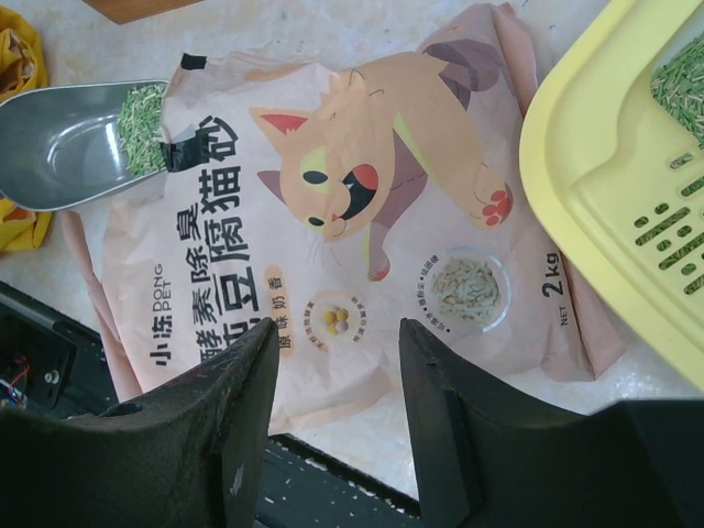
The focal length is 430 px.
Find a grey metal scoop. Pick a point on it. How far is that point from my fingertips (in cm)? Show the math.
Where the fingertips would meet: pixel (341, 326), depth ≈ 14.9 cm
Grey metal scoop: pixel (62, 160), depth ≈ 31.4 cm
Ahead = object depth - fingertip depth = 31.4 - 14.9 = 16.5 cm
Right of the fingertips ≈ -21.0 cm
Down from the fingertips ≈ -9.9 cm
Total distance = sqrt(ahead^2 + right^2 + down^2) = sqrt(16.5^2 + (-21.0)^2 + (-9.9)^2) = 28.5 cm
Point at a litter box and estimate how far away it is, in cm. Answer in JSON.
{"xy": [609, 193], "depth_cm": 18.6}
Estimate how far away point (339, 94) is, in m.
0.240
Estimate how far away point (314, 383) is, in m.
0.253
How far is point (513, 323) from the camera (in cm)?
23.7
